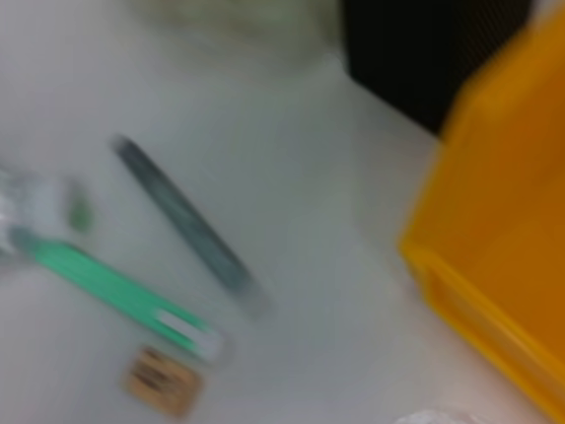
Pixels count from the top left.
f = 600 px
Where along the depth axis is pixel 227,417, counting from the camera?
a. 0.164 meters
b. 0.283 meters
b.
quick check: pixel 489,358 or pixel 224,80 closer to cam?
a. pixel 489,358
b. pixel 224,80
a.
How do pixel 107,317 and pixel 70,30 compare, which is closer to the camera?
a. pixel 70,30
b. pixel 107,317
b.
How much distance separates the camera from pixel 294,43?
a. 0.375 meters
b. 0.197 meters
a.
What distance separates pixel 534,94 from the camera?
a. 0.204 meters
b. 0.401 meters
a.
